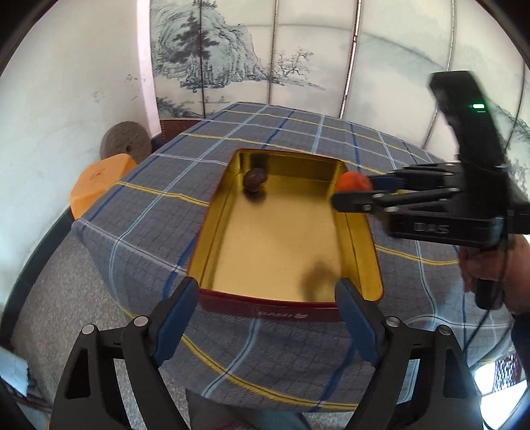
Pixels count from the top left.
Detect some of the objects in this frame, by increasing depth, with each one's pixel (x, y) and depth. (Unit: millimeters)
gold metal tray: [287, 241], 249 mm
dark brown ball: [253, 180], 294 mm

